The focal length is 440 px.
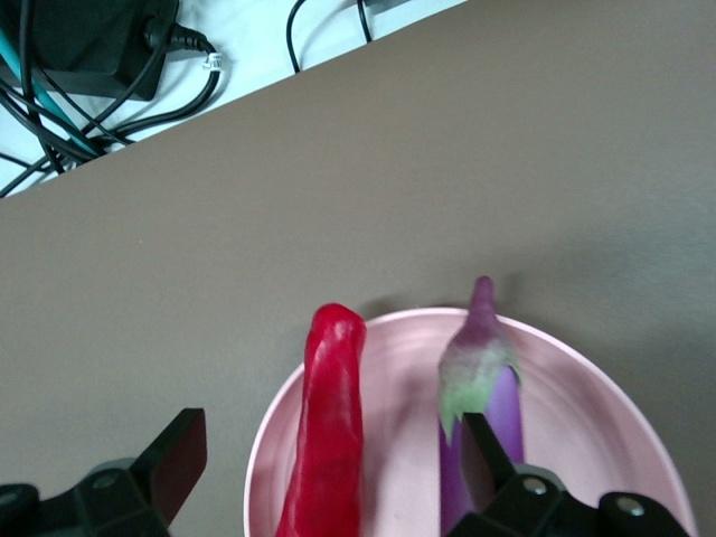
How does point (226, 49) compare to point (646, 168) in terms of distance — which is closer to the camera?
point (646, 168)

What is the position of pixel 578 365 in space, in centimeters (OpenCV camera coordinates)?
(9.6, 4.0, 19.0)

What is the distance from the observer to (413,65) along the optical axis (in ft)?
0.843

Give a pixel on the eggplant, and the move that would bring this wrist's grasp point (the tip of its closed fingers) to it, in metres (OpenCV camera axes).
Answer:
[481, 392], offset (0.058, -0.015, 0.009)

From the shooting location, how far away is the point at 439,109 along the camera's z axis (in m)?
0.250

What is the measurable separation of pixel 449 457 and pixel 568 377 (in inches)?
2.69

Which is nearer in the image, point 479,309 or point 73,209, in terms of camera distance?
point 479,309

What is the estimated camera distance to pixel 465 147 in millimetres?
243

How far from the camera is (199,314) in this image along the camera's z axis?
0.878ft

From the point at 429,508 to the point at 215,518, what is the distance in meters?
0.124

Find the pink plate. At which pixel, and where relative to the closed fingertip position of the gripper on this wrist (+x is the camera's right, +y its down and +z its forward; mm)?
(582, 392), offset (112, -8, 34)

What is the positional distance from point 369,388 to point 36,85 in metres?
0.292

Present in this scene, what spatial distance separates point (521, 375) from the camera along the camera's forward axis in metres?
0.213

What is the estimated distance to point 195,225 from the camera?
0.909ft

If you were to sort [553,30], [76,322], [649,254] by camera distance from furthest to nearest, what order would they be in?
[76,322] > [553,30] > [649,254]

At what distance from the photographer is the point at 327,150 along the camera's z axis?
0.263 meters

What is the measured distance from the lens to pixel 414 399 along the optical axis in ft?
0.743

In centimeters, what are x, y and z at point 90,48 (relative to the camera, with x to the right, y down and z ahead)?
(-17.9, -14.8, 28.4)

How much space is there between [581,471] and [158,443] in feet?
0.606
